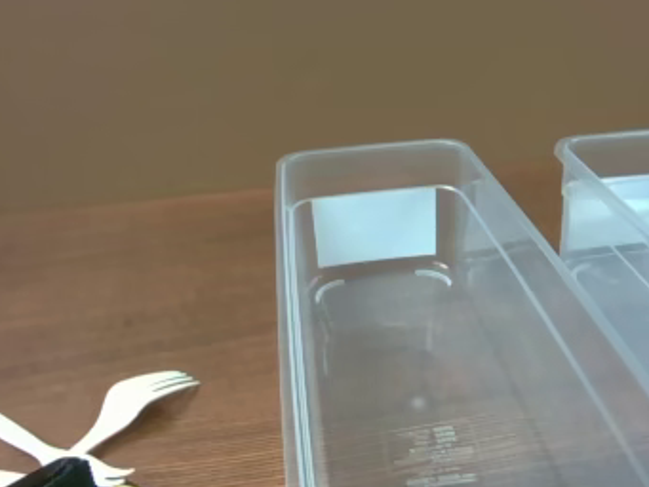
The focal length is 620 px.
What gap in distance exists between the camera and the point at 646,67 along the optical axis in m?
0.594

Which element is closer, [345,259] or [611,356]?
[611,356]

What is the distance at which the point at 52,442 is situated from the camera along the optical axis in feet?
1.144

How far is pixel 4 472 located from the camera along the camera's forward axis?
32.8cm

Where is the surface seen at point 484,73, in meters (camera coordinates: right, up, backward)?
(0.154, 0.164, -0.587)

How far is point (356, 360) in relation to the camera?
381 mm

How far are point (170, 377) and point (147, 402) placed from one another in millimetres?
24

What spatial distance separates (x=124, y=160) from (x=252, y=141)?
0.119m

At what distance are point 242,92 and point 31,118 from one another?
0.185 meters

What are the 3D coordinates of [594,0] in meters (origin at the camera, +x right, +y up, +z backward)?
(0.252, 0.227, -0.559)

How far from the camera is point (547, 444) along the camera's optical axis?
303 mm

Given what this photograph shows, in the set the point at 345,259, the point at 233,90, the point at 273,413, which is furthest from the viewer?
the point at 233,90

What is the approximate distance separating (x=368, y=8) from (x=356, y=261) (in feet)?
0.783

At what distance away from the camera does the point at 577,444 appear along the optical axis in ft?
0.965

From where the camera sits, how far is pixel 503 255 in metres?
0.358

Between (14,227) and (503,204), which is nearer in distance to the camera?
(503,204)

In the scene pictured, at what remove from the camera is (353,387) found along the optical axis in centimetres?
35.9

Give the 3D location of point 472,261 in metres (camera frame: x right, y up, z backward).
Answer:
(0.106, -0.013, -0.430)

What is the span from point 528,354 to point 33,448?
27.6 centimetres

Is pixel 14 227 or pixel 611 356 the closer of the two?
pixel 611 356

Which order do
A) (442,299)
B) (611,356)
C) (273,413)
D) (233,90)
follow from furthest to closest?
(233,90) > (442,299) > (273,413) > (611,356)

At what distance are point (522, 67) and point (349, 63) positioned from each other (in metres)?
0.168

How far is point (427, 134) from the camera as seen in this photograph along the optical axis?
0.614m
